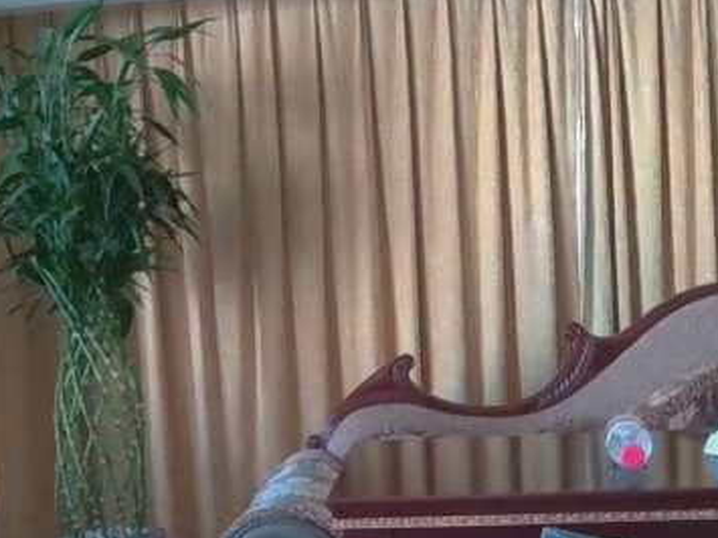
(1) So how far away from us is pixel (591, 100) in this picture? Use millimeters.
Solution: Approximately 3211 mm
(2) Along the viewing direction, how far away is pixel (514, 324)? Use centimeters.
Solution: Approximately 320.8 cm
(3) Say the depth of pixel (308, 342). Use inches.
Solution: Approximately 128.0 in
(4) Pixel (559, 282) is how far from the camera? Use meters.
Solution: Approximately 3.183 m
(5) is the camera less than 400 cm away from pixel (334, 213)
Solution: Yep
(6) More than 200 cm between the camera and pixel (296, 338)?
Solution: Yep
